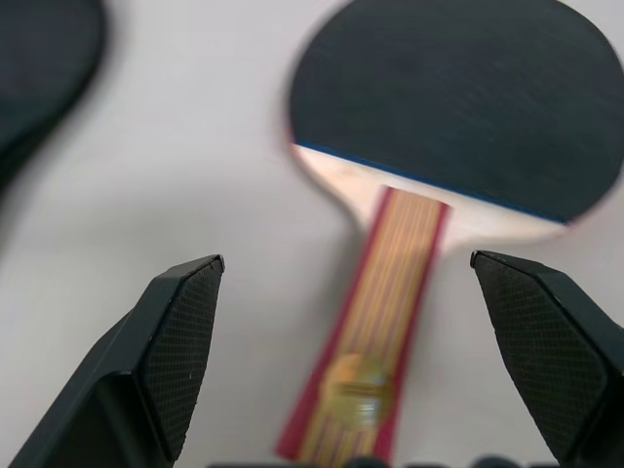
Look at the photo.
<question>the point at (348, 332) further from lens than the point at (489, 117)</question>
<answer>Nope</answer>
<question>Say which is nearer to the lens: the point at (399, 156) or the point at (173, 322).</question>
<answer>The point at (173, 322)</answer>
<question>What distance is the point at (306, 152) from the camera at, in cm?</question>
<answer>16.5 centimeters</answer>
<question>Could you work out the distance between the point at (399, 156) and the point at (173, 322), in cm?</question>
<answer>11.8 centimeters</answer>
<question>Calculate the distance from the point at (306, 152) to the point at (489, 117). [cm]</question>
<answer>7.8 centimeters</answer>
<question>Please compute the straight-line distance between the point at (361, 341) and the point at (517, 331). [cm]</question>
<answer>4.6 centimeters</answer>
